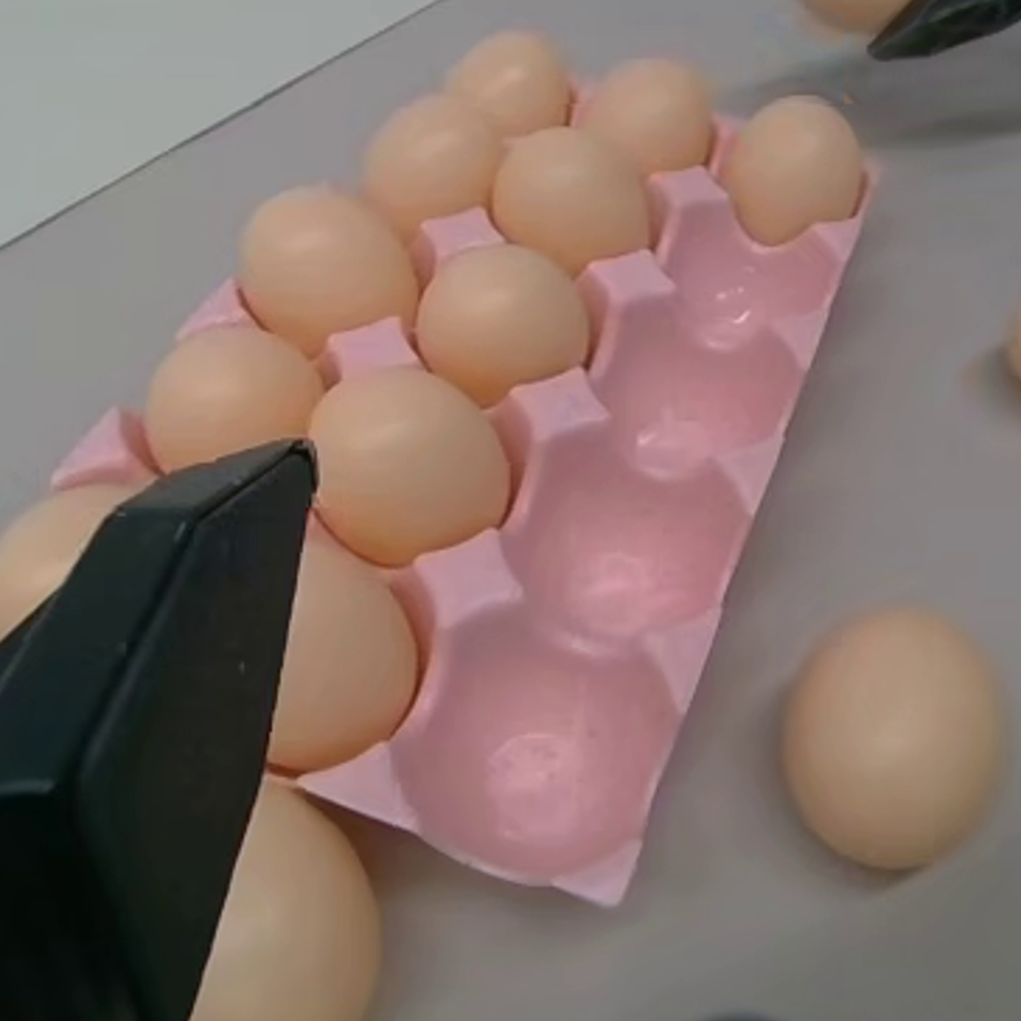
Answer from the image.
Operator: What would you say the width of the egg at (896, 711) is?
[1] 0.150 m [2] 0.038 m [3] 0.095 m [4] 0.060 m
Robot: [2]
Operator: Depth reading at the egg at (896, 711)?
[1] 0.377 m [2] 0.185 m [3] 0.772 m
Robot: [2]
